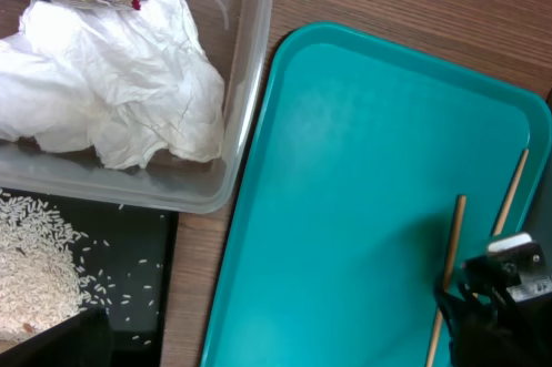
Q: How far are the gripper fingertips from the teal tray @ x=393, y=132? In inches, please.
A: Approximately 11.6 in.
